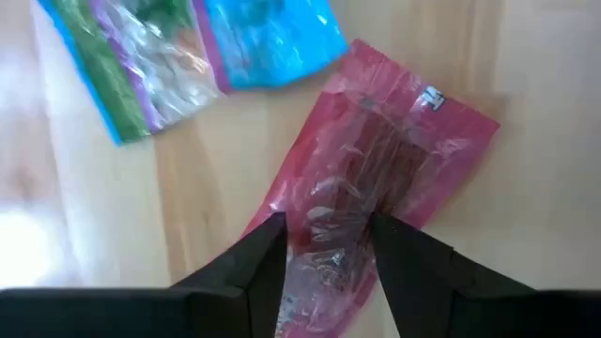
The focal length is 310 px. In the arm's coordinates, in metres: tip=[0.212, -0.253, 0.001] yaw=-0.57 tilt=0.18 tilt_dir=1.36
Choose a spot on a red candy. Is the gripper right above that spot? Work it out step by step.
Red candy: pixel (376, 178)
Where the gripper would land: (331, 224)
Gap right in the picture: about 0.015 m
Gap up in the picture: about 0.018 m
Picture right, in the arm's axes = (cos(yaw), sin(yaw)) = (cos(-0.57), sin(-0.57)) = (0.842, -0.540)
Picture up, in the arm's axes = (-sin(yaw), cos(yaw)) = (0.540, 0.842)
Move = gap right * picture right + gap up * picture up = 0.015 * (0.842, -0.540) + 0.018 * (0.540, 0.842) = (0.022, 0.007) m
New position = tip + move = (0.212, -0.253) + (0.022, 0.007) = (0.234, -0.246) m
Distance to move = sqrt(0.022^2 + 0.007^2) = 0.023 m
Lined up (within 0.02 m)? 0.023 >= 0.02, so no
